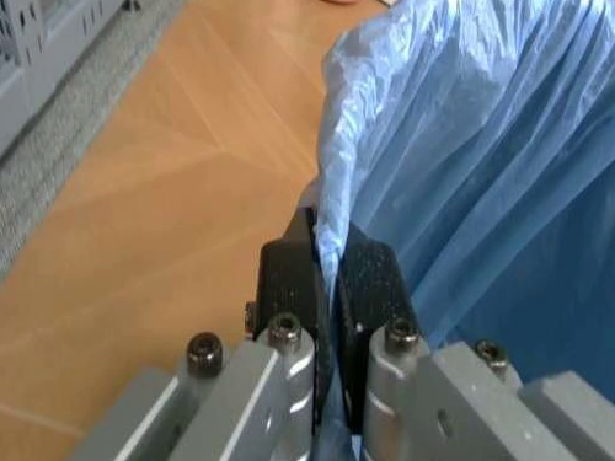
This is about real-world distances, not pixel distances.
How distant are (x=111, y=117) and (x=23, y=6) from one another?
0.553 ft

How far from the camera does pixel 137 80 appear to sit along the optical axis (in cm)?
71.4

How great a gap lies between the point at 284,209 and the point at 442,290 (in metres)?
0.428

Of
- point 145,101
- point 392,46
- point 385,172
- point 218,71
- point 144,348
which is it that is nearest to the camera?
point 392,46

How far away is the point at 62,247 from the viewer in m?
0.499

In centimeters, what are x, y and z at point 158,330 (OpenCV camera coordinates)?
(-18.3, 9.2, 47.7)

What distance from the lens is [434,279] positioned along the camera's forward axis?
22.4cm

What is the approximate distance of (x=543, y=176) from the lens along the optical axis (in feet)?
0.624

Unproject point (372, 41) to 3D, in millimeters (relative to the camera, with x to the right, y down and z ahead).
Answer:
(23, -52, 145)

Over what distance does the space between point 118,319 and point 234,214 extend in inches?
8.07

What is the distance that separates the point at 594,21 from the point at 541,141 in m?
0.039

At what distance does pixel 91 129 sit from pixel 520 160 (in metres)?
0.630

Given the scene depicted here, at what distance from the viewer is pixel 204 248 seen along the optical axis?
558 mm

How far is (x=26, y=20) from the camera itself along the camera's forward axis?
0.520 meters

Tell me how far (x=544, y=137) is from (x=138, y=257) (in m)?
0.479

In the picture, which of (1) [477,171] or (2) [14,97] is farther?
(2) [14,97]

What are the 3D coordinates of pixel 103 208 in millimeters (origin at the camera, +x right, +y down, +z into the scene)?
(-289, -23, 547)

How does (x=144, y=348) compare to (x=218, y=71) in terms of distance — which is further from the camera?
(x=218, y=71)

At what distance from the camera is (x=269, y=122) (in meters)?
0.749

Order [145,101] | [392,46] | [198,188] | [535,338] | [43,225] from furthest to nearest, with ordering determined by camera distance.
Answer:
[145,101], [198,188], [43,225], [535,338], [392,46]

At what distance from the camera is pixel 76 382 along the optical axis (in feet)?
1.376

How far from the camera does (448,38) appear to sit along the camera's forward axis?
154 mm

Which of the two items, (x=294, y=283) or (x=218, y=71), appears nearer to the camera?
(x=294, y=283)
